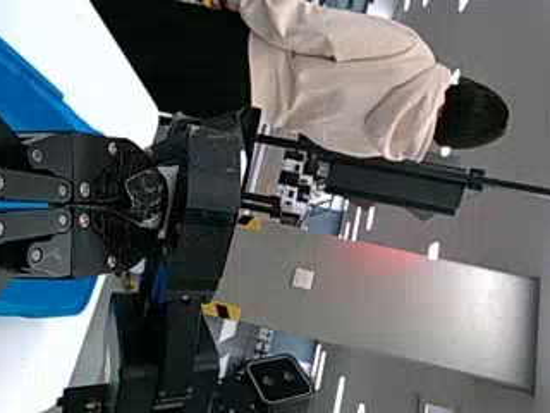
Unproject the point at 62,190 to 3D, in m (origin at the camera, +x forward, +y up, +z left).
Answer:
(0.139, 0.006, 0.080)

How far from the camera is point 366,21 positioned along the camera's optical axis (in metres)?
0.961

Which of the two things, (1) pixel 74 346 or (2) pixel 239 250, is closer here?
(1) pixel 74 346

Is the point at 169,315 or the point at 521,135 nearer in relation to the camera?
the point at 169,315

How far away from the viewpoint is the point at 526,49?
3.247 meters

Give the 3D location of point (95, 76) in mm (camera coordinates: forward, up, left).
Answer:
(566, 199, 275)

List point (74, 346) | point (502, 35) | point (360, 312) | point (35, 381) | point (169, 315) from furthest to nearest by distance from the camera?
point (502, 35) → point (360, 312) → point (74, 346) → point (35, 381) → point (169, 315)

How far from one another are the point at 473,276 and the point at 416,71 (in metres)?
2.109

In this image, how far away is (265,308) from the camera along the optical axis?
8.466 feet

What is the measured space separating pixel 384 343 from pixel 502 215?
1583 mm

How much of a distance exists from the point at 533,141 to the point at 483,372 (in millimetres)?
1788

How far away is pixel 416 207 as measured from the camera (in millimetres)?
2076

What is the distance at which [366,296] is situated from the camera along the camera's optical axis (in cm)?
259.2

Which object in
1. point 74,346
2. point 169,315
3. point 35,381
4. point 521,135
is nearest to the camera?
point 169,315

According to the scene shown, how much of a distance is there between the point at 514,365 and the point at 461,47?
402.1 cm

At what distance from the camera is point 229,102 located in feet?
3.779

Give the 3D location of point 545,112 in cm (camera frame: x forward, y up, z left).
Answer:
(279.7, 71.4, -205.8)

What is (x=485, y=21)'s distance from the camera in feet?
13.921

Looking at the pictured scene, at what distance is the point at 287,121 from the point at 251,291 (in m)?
1.679

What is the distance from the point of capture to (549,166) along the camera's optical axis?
104.04 inches

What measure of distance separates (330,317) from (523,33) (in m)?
3.097

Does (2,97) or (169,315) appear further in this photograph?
(2,97)

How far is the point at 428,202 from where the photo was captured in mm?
2027
